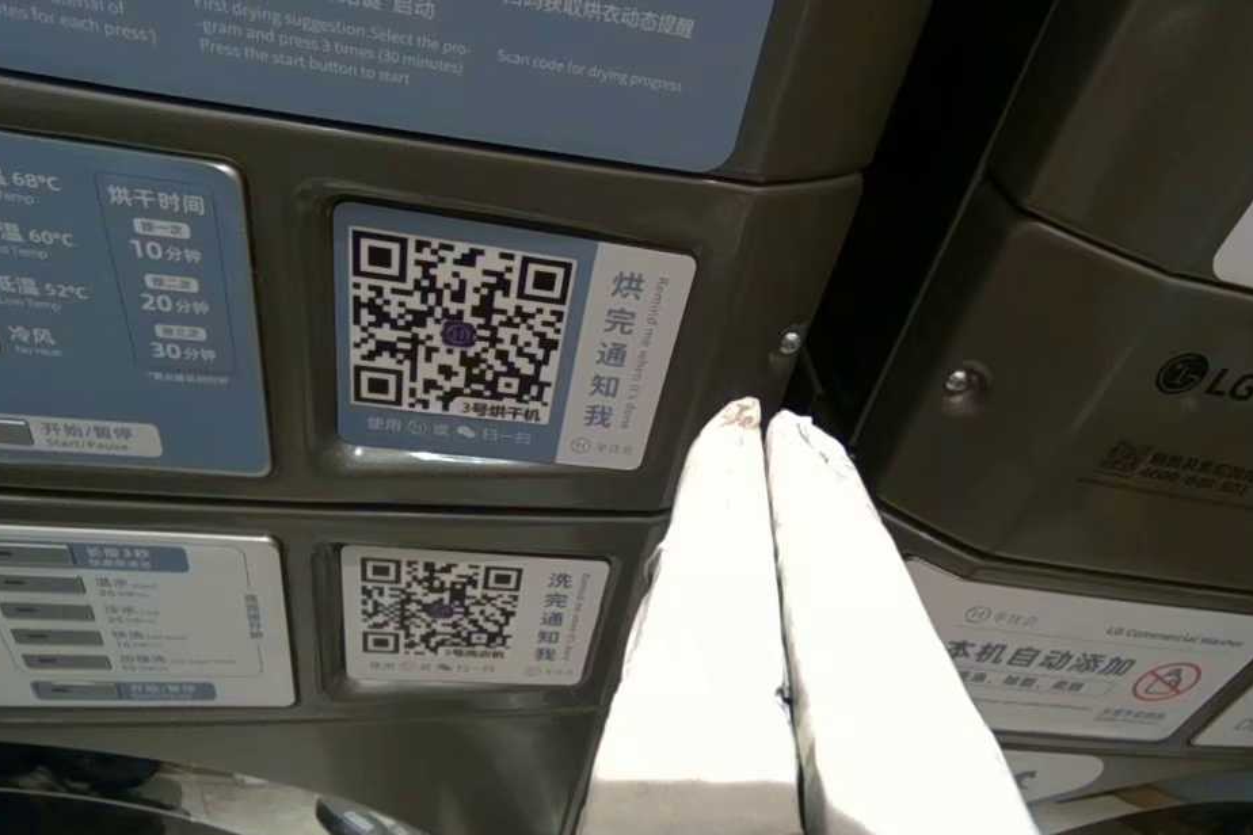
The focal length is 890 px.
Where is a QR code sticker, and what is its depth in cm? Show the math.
Pixel: (460, 302)
Endpoints: (350, 314), (562, 340)
Size in the image = √((562 - 350)² + (340 - 314)²) = 214 px
Actual size ≈ 6.1 cm
Depth = focal length × actual size / size in the image = 890 × 6.1 / 214 = 25.4 cm
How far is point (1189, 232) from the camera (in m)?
0.264
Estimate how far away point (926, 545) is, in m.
0.368
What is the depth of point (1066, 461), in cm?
32.4
